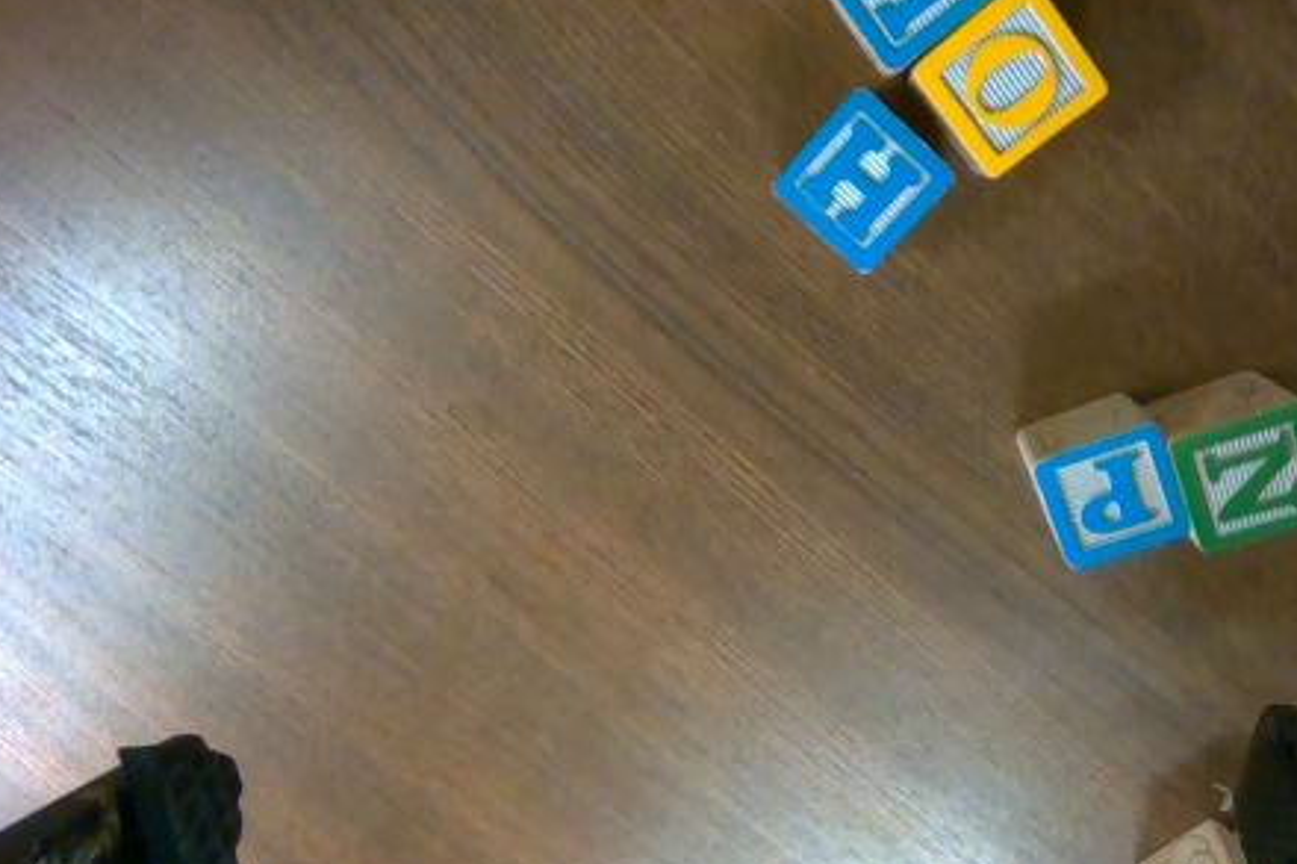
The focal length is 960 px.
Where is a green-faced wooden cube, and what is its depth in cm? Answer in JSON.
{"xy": [1233, 426], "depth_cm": 21.7}
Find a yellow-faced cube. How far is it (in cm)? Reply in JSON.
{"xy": [1006, 78], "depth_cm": 20.5}
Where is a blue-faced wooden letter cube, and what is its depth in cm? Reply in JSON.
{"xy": [1098, 455], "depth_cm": 22.4}
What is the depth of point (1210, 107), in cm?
22.5
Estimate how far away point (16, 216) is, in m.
0.288
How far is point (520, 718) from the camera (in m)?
0.311
